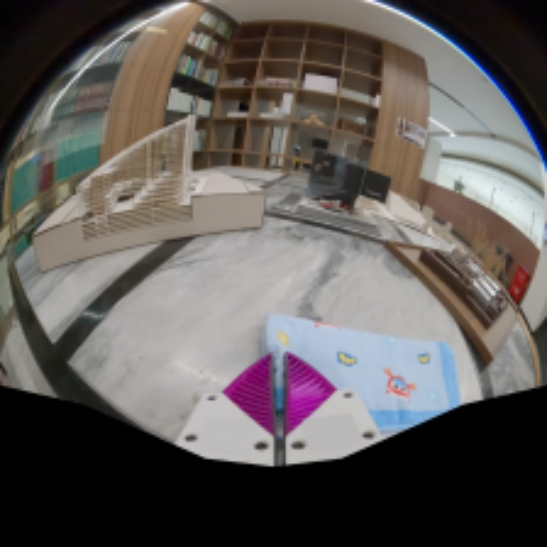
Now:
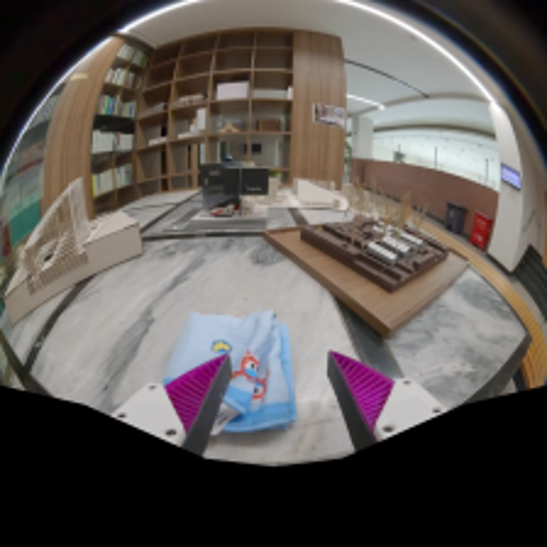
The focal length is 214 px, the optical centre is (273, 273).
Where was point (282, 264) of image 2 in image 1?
[414, 282]
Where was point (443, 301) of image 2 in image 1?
[507, 344]
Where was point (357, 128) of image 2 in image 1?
[427, 149]
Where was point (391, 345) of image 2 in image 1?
[489, 372]
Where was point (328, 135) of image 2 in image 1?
[408, 151]
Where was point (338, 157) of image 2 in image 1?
[413, 176]
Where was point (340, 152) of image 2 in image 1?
[416, 171]
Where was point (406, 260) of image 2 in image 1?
[494, 303]
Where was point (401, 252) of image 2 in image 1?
[492, 296]
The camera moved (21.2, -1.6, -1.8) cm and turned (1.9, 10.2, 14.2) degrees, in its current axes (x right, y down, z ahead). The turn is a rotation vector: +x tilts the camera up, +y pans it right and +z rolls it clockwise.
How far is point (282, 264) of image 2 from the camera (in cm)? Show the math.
Match in image 1: (414, 282)
Lens distortion: too large to triangulate
Depth ≈ 45.4 cm
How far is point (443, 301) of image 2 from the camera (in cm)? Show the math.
Match in image 1: (507, 344)
Lens distortion: too large to triangulate
Depth ≈ 33.4 cm
